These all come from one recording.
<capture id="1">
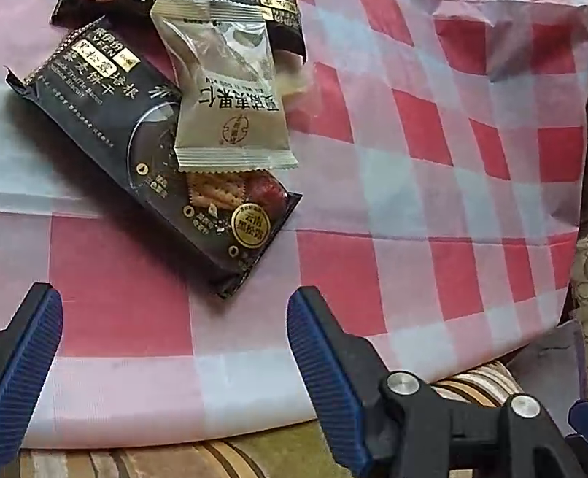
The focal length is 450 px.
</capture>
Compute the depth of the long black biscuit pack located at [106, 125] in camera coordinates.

Somewhere near 15.8 centimetres.

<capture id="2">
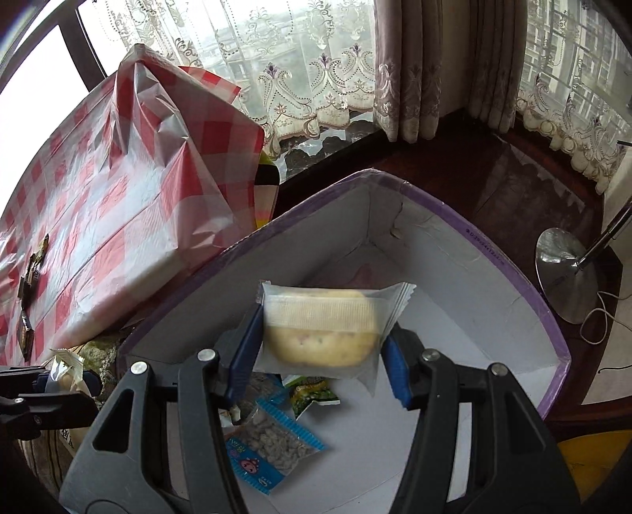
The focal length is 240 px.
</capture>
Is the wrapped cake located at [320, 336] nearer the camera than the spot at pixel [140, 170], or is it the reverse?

The wrapped cake located at [320, 336].

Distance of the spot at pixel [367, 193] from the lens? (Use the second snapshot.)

It's roughly 21.5 centimetres from the lens.

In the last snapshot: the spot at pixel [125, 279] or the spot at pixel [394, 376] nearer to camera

It looks like the spot at pixel [394, 376] is nearer.

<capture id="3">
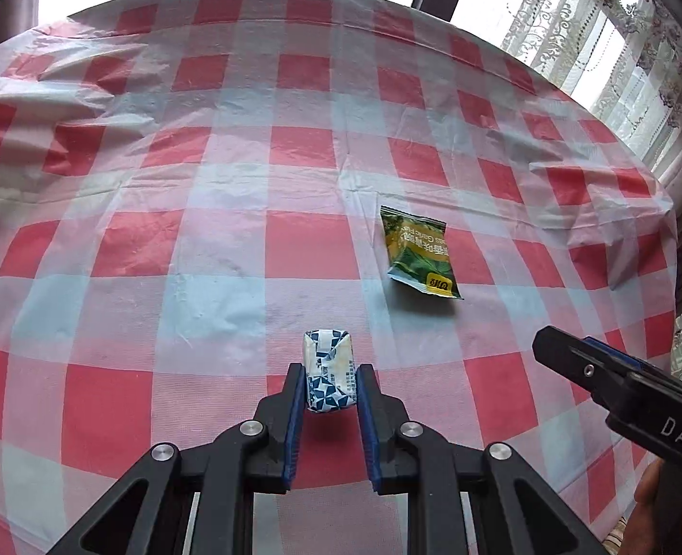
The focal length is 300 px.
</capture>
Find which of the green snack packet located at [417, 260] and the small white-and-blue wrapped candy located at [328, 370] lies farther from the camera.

The green snack packet, by depth.

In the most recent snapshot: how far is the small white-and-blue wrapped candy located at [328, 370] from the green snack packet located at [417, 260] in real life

Roughly 9.8 centimetres.

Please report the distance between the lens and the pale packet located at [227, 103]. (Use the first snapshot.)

Somewhere near 16.9 centimetres.

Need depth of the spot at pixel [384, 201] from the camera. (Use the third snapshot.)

Somewhere near 22.6 centimetres.

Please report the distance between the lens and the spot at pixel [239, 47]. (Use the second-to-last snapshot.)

50.7 centimetres from the camera.

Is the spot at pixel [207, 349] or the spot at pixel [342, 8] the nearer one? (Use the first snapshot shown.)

Going with the spot at pixel [207, 349].

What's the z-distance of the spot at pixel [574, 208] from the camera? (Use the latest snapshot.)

It's 27.9 centimetres away.

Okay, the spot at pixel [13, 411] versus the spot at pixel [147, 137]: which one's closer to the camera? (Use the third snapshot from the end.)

The spot at pixel [13, 411] is nearer the lens.

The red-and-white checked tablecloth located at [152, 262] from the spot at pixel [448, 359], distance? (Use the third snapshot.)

My estimate is 18.2 centimetres.

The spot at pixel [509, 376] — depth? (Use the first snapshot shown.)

Roughly 29.1 centimetres from the viewpoint.

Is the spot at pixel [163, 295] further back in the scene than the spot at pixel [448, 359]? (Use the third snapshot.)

nope

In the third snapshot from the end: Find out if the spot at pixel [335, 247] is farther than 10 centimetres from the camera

yep

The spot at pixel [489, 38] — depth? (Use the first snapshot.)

Estimated at 39.8 centimetres.

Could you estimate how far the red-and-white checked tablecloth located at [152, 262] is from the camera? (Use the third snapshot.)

It's about 14.7 centimetres away.

